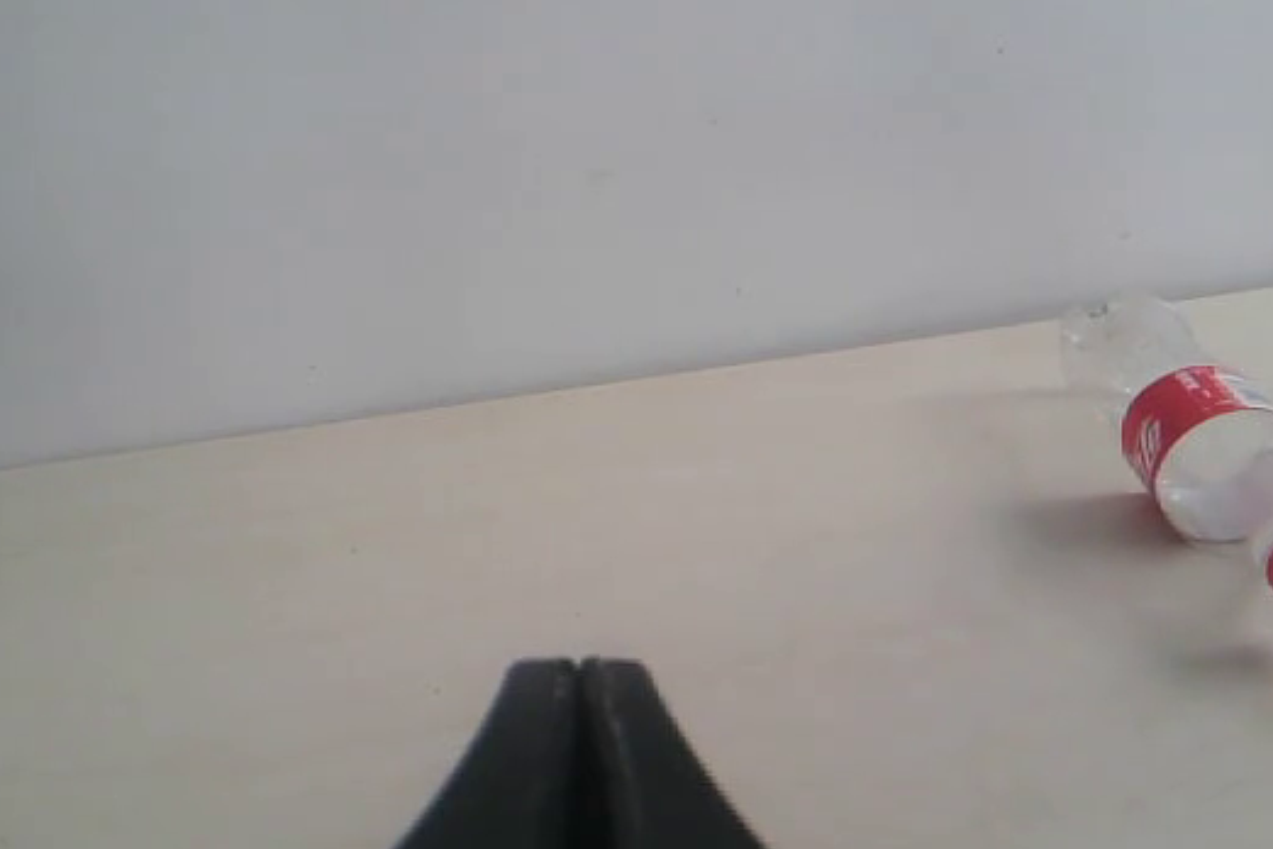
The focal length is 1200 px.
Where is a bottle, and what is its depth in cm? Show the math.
Location: (1218, 450)
Edge pixels: (1162, 518), (1269, 405)
Size in the image = √((1269 - 1162)² + (518 - 405)²) = 156 px
Actual size ≈ 6.0 cm
Depth = focal length · actual size / size in the image = 1200 · 6.0 / 156 = 46.2 cm
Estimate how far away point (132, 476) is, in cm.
64.9
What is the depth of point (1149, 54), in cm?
68.2
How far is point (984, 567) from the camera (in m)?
0.508
